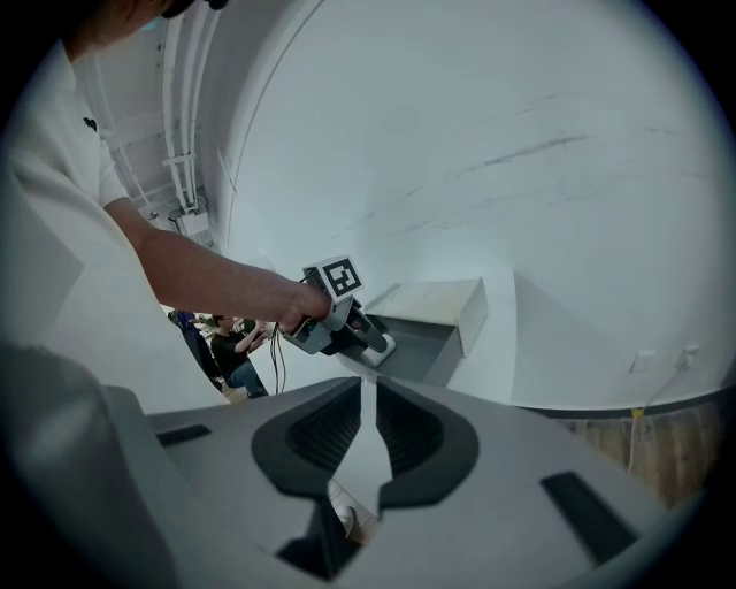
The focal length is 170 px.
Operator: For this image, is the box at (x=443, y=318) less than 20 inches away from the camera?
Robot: yes
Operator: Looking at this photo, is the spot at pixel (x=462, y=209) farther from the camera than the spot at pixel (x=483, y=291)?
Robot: yes
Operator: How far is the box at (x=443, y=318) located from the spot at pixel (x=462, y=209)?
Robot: approx. 13.5 inches
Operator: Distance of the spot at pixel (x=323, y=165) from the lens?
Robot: approx. 24.2 inches
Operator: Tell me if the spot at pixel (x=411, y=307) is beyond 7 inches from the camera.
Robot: yes
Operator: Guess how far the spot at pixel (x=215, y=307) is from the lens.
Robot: approx. 7.0 inches
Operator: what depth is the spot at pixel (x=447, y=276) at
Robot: approx. 21.3 inches
